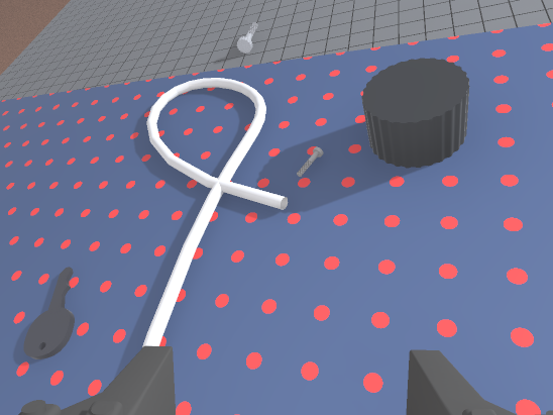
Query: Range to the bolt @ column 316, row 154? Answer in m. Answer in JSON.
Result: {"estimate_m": 0.219}
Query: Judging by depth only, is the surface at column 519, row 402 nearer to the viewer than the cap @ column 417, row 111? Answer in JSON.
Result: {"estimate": true}
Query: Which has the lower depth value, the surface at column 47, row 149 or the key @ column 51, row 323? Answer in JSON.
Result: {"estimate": "key @ column 51, row 323"}
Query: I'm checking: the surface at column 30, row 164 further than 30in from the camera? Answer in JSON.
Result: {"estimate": false}
